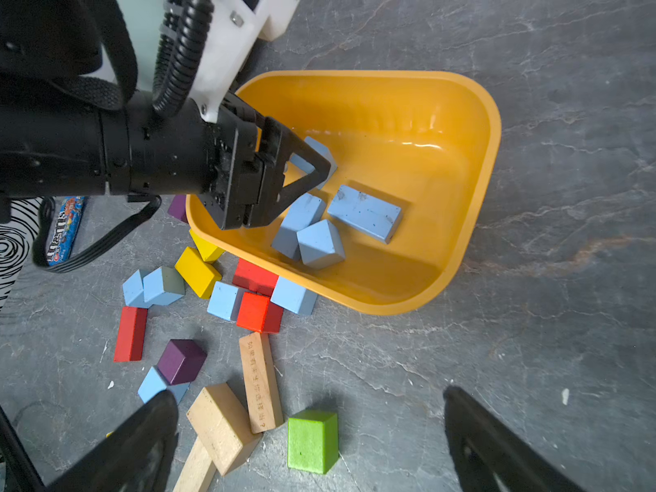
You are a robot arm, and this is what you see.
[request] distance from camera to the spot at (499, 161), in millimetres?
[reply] 232 millimetres
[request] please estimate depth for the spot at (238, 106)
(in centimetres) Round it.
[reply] 17 centimetres
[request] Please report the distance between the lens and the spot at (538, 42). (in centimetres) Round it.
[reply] 25 centimetres
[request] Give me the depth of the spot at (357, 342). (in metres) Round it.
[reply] 0.23 metres
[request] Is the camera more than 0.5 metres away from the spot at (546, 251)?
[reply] no
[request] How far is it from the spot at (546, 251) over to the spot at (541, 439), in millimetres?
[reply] 113 millimetres
